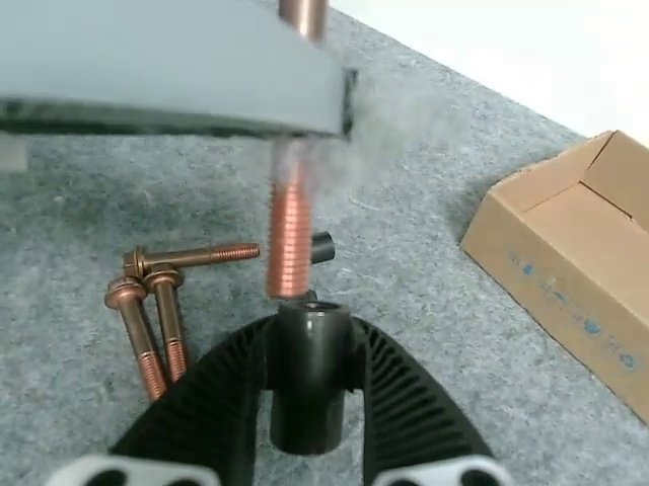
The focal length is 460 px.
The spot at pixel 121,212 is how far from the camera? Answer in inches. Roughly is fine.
That's 11 inches.
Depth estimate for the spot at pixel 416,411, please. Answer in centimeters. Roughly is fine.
It's roughly 9 centimeters from the lens.
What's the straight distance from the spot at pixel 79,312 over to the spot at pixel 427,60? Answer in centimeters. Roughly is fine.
About 40 centimeters, straight-line.
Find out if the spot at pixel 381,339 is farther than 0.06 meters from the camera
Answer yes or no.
yes
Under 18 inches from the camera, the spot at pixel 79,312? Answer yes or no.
yes
